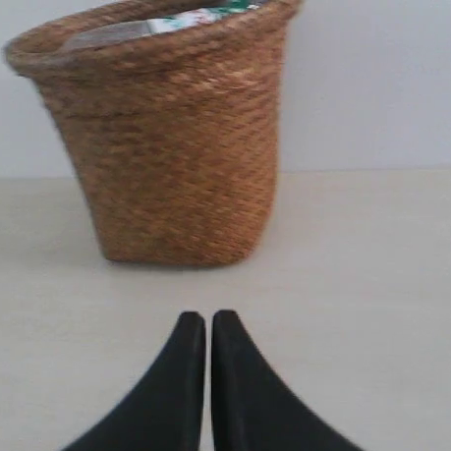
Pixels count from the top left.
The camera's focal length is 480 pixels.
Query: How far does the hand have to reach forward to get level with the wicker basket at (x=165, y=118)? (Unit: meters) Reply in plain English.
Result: About 0.264m along the axis.
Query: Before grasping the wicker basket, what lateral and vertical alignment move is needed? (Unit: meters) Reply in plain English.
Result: Go 0.032m to the left and 0.014m up.
